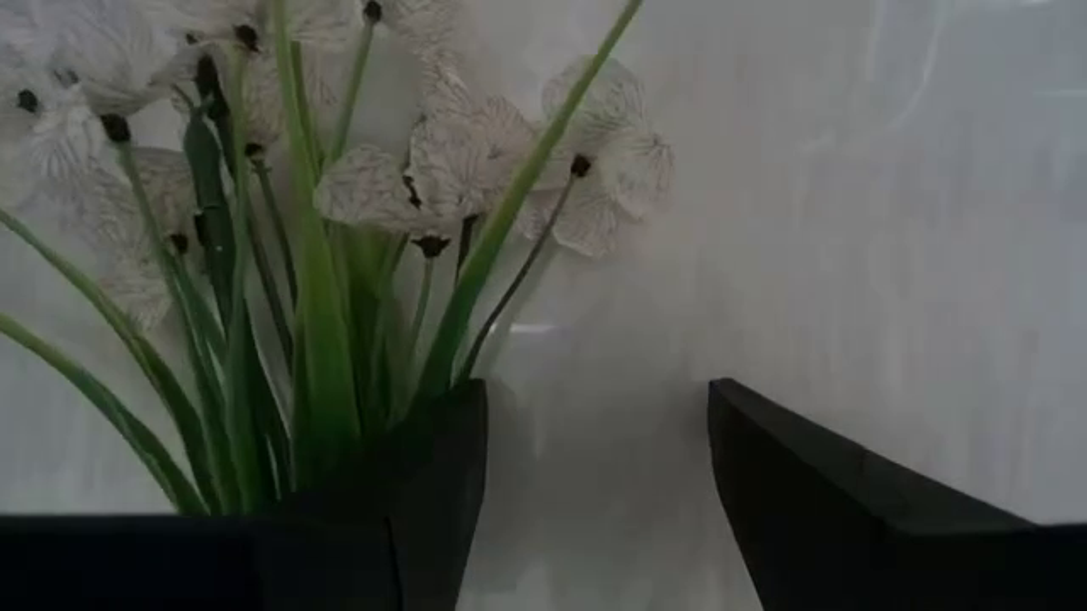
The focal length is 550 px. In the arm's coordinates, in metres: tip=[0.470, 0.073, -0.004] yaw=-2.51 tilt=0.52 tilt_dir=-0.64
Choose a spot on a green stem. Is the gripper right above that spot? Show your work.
Green stem: at (546, 236)
Spot straight below the gripper: (601, 402)
Gap right in the picture ≈ -0.011 m
Gap up in the picture ≈ 0.033 m
Picture right, in the arm's axes = (cos(yaw), sin(yaw)) = (cos(-2.51), sin(-2.51)) = (-0.807, -0.590)
Picture up, in the arm's axes = (-sin(yaw), cos(yaw)) = (0.590, -0.807)
Move = gap right × picture right + gap up × picture up = -0.011 × (-0.807, -0.590) + 0.033 × (0.590, -0.807) = (0.028, -0.020) m
Target = tip + move = (0.470, 0.073) + (0.028, -0.020) = (0.498, 0.053) m
Length of the move = √(0.028² + (-0.020)²) = 0.034 m
Lined up (within 0.02 m)? 0.034 ≥ 0.02, so no
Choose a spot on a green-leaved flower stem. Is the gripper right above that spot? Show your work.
Green-leaved flower stem: at (500, 219)
Spot straight below the gripper: (601, 402)
Gap right in the picture ≈ -0.018 m
Gap up in the picture ≈ 0.036 m
Picture right, in the arm's axes = (cos(yaw), sin(yaw)) = (cos(-2.51), sin(-2.51)) = (-0.807, -0.590)
Picture up, in the arm's axes = (-sin(yaw), cos(yaw)) = (0.590, -0.807)
Move = gap right × picture right + gap up × picture up = -0.018 × (-0.807, -0.590) + 0.036 × (0.590, -0.807) = (0.036, -0.018) m
Target = tip + move = (0.470, 0.073) + (0.036, -0.018) = (0.506, 0.055) m
Length of the move = √(0.036² + (-0.018)²) = 0.040 m
Lined up (within 0.02 m)? 0.040 ≥ 0.02, so no
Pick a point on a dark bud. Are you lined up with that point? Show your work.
Dark bud: at (114, 124)
Spot straight below the gripper: (601, 402)
Gap right in the picture ≈ -0.092 m
Gap up in the picture ≈ 0.054 m
Picture right, in the arm's axes = (cos(yaw), sin(yaw)) = (cos(-2.51), sin(-2.51)) = (-0.807, -0.590)
Picture up, in the arm's axes = (-sin(yaw), cos(yaw)) = (0.590, -0.807)
Move = gap right × picture right + gap up × picture up = -0.092 × (-0.807, -0.590) + 0.054 × (0.590, -0.807) = (0.106, 0.011) m
Target = tip + move = (0.470, 0.073) + (0.106, 0.011) = (0.576, 0.084) m
Length of the move = √(0.106² + 0.011²) = 0.107 m
Lined up (within 0.02 m)? 0.107 ≥ 0.02, so no
